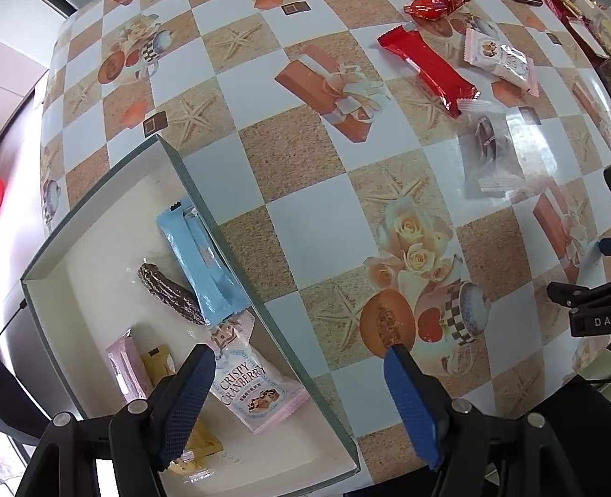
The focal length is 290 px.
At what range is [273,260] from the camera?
19.7cm

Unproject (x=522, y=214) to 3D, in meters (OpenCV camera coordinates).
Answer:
(0.179, -0.033, 0.185)

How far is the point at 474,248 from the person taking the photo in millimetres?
188

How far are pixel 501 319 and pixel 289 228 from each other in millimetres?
181

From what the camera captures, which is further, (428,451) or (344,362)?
(344,362)

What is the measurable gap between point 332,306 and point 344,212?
65 mm

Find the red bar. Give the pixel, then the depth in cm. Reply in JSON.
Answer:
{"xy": [429, 68], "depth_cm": 17.9}

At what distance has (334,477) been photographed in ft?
0.512

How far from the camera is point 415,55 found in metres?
0.180

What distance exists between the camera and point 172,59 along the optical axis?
0.209 metres

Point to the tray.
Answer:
[195, 191]

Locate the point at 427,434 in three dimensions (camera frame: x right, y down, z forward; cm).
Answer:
(3.5, 5.1, 6.2)

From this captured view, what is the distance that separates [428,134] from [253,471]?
12.15 inches

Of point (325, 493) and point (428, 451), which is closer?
point (428, 451)

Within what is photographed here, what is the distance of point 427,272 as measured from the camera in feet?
0.624

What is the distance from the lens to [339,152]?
7.74 inches

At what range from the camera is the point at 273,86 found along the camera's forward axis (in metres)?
0.202

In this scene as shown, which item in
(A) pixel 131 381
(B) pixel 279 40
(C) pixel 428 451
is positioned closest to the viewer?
(C) pixel 428 451

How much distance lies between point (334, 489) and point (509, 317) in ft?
0.693
